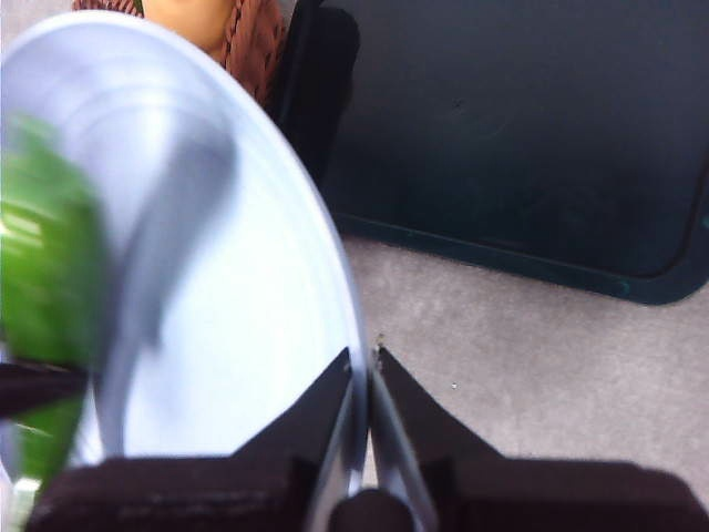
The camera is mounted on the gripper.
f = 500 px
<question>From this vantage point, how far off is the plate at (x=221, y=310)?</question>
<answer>around 16.0 cm</answer>
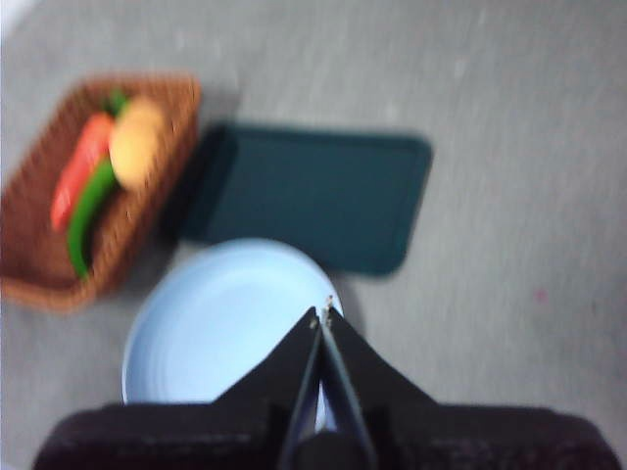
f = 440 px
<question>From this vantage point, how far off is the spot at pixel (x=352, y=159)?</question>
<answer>around 45.8 cm</answer>
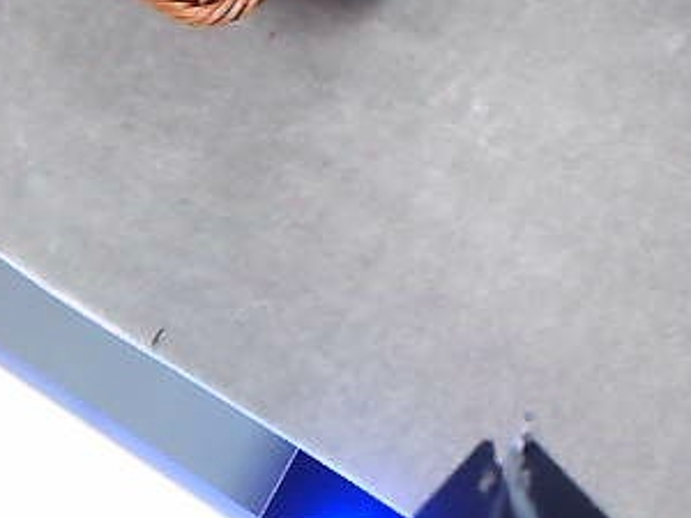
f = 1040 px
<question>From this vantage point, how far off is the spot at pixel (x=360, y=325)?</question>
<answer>around 43.2 cm</answer>
